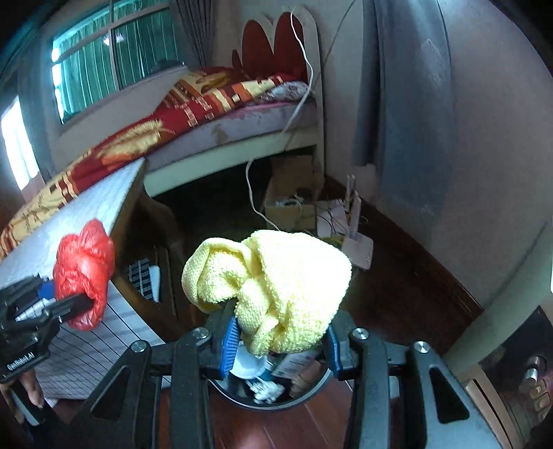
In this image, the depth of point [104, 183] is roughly 19.8 inches.
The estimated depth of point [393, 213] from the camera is 28.3 inches.
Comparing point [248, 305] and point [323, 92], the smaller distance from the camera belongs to point [248, 305].
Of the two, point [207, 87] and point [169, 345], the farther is point [207, 87].
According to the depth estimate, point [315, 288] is 3.2 inches from the camera.
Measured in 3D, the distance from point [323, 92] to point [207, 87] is 33.7 inches.
